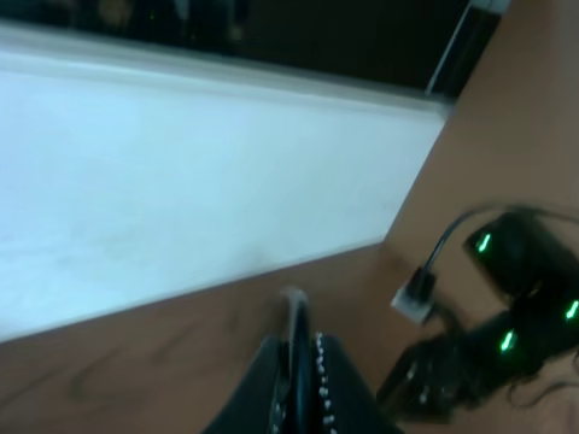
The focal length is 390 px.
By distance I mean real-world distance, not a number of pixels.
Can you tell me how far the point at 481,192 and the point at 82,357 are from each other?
822 millimetres

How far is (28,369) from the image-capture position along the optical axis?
19.35 inches

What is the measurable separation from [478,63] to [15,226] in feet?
2.914

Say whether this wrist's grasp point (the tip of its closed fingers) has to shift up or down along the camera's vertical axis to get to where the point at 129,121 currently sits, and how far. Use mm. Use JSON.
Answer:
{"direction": "up", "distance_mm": 142}

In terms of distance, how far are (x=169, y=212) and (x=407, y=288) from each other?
338 mm

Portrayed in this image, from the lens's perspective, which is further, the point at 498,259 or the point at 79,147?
the point at 79,147

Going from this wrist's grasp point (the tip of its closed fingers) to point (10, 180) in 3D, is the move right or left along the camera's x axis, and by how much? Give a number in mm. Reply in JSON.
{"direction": "left", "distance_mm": 286}

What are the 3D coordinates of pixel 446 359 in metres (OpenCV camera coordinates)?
(0.139, 0.126, 0.340)

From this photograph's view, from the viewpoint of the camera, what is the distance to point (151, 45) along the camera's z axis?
45.9cm

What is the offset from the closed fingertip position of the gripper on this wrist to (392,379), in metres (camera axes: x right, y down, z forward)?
(0.095, 0.119, 0.268)

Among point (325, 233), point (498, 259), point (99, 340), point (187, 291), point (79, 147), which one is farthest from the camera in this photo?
point (325, 233)

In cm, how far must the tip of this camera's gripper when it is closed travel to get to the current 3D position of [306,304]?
68.2

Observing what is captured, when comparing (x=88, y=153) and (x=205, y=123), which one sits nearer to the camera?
(x=88, y=153)

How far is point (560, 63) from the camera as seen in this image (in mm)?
727

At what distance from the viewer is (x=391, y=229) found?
1.053 metres

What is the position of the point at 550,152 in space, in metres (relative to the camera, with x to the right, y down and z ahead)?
(0.519, -0.128, 0.757)

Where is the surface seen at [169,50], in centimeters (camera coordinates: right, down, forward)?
(-14.4, -20.0, 47.3)

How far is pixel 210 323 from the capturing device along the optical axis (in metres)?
0.646

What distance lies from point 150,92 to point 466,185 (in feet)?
2.368

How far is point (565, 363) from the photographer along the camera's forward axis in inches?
30.85

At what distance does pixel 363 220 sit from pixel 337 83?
0.360m

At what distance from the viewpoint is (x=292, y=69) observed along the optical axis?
24.06 inches

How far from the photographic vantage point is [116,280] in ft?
1.868

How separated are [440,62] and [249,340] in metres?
0.699

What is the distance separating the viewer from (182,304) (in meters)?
0.662

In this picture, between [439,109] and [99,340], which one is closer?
[99,340]

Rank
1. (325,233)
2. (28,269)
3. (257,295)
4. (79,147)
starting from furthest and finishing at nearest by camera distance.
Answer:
(325,233) > (257,295) > (28,269) > (79,147)
